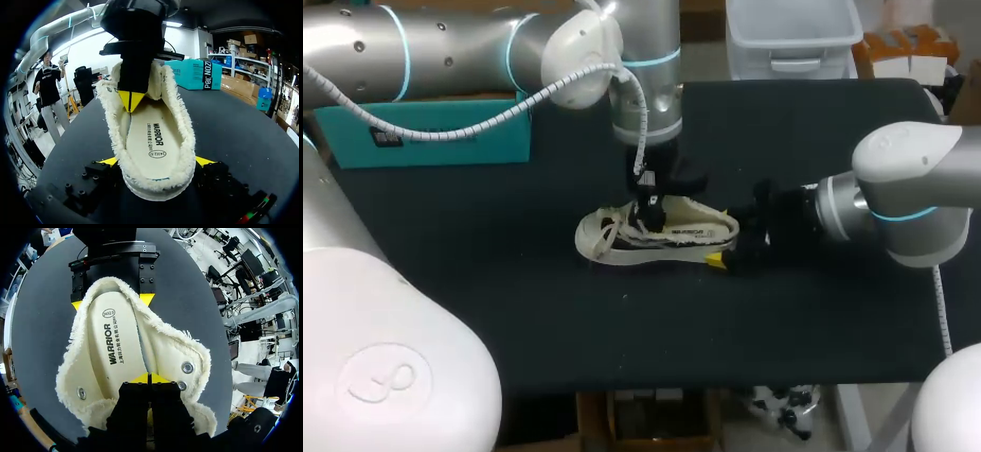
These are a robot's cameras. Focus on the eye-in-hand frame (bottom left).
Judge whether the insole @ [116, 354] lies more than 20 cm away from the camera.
No
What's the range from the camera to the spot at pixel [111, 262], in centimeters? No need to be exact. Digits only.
15
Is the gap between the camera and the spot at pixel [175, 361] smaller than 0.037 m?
No
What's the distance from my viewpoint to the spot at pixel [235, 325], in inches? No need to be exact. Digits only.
28
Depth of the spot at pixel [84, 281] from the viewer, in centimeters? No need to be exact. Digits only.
10
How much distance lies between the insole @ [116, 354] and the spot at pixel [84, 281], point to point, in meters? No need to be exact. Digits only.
0.11
